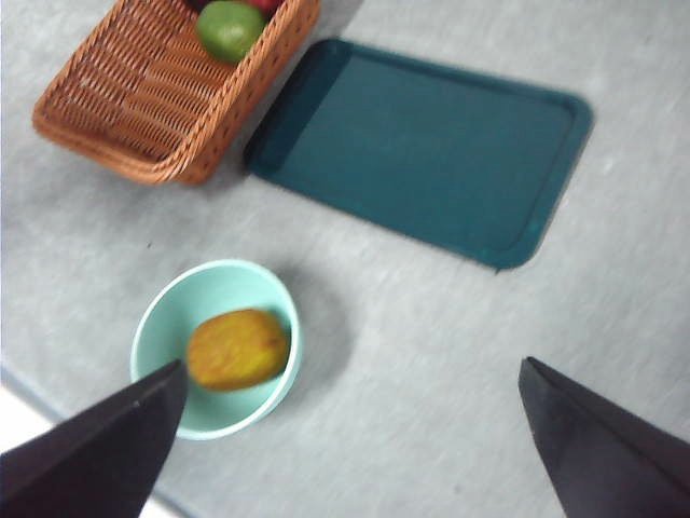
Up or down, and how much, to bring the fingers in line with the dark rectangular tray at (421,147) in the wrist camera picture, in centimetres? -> 1.1 up
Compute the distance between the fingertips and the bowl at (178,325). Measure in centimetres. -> 27.9
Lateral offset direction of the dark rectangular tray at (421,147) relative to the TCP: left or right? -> right
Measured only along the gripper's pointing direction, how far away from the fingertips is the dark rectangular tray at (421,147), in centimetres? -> 31.1
